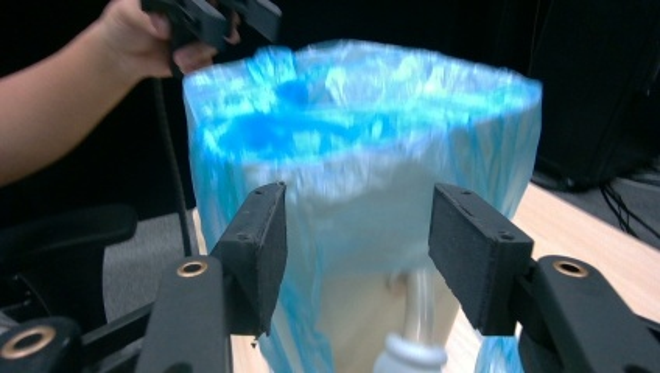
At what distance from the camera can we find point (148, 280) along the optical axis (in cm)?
128.1

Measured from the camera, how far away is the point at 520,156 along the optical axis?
0.167 metres

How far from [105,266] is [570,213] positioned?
1536 millimetres

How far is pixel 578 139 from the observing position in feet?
5.051

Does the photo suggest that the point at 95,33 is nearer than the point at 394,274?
No

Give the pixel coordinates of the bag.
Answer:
[358,146]

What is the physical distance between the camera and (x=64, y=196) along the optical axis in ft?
4.048

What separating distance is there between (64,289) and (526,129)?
0.596 m

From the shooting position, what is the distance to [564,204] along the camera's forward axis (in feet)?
1.902

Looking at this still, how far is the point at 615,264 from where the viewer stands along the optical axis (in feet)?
1.511

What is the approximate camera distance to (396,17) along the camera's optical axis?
143.5 cm

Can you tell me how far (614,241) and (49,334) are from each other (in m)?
0.649

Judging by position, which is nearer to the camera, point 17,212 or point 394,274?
point 394,274

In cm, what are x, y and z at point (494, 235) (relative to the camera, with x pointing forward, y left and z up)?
(7.3, -3.6, -1.0)

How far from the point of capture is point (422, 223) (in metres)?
0.157

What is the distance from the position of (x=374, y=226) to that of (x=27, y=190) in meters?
1.477

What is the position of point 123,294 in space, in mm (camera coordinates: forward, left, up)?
(1224, 748, -392)

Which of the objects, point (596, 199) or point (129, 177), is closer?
point (129, 177)
